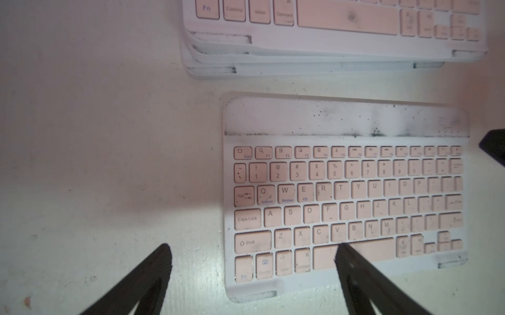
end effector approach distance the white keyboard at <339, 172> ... 2.8 inches
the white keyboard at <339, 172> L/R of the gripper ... right
